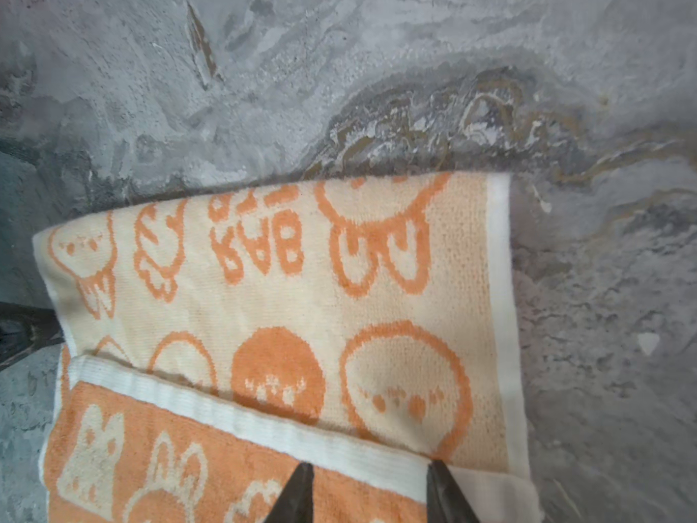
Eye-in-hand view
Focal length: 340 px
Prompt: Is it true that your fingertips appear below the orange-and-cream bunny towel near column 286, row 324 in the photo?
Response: Yes.

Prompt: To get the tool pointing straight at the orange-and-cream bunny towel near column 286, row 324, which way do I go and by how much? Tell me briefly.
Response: Translate 0.033m to the left and 0.011m up.

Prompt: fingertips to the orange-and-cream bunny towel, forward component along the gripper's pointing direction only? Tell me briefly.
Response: 0.057m.

